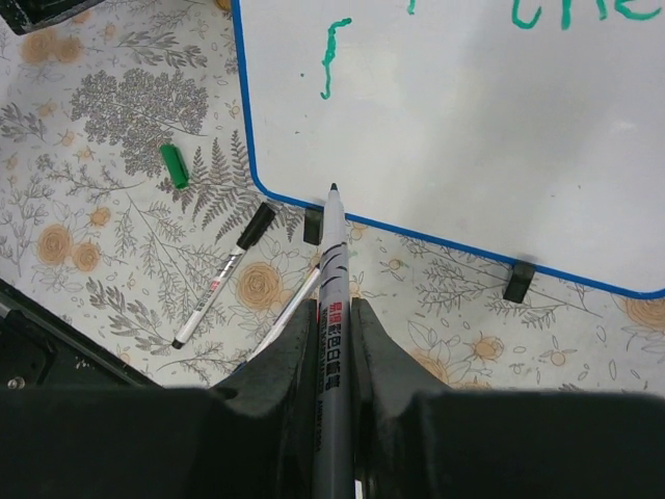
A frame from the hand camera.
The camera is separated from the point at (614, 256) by 0.273 meters.
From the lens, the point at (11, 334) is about 0.415 meters away.
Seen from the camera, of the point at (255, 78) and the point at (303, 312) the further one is the point at (255, 78).
